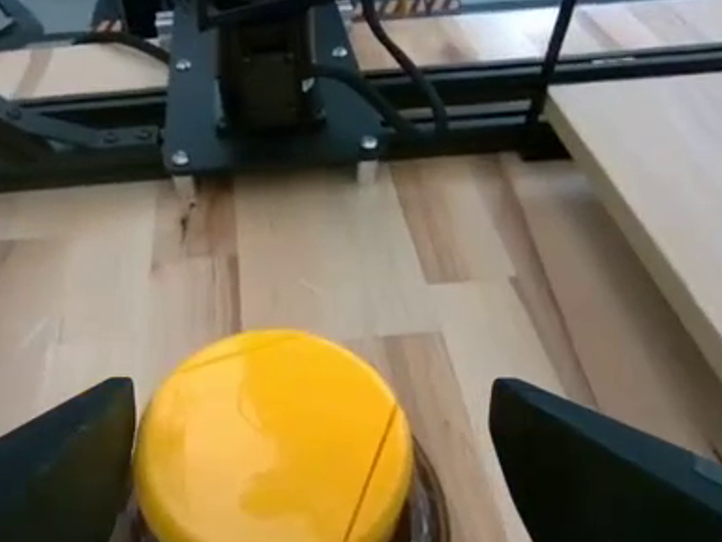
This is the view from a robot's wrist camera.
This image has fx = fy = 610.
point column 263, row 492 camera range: 90 mm
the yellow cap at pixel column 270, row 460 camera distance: 93 mm
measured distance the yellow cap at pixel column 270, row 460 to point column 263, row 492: 5 mm
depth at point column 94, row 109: 379 mm
